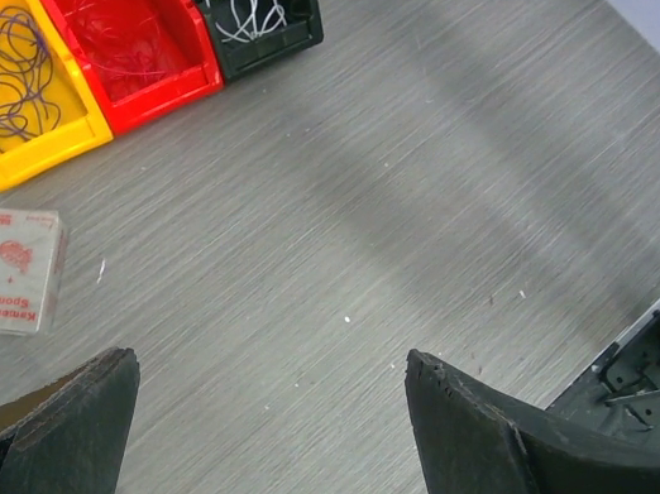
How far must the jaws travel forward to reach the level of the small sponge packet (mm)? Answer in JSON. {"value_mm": 220}
